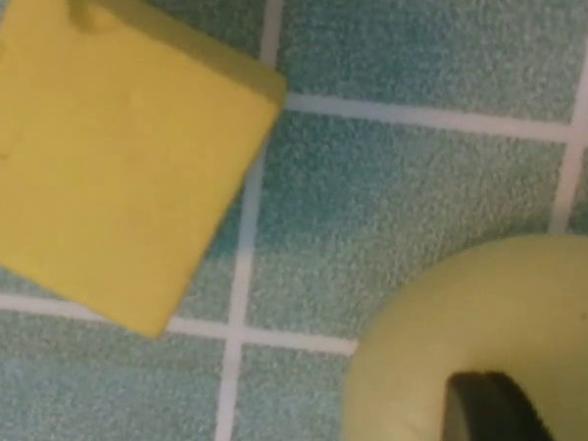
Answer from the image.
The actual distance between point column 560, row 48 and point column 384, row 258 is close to 4.2 centimeters.
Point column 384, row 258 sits 14.9 centimeters from the camera.
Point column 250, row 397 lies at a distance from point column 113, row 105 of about 6.7 centimeters.
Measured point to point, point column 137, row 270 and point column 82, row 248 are 0.8 centimeters apart.
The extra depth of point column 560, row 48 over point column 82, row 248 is 2.8 centimeters.
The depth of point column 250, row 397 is 15.6 centimeters.
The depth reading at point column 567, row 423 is 11.9 centimeters.
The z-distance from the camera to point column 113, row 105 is 10.8 centimeters.
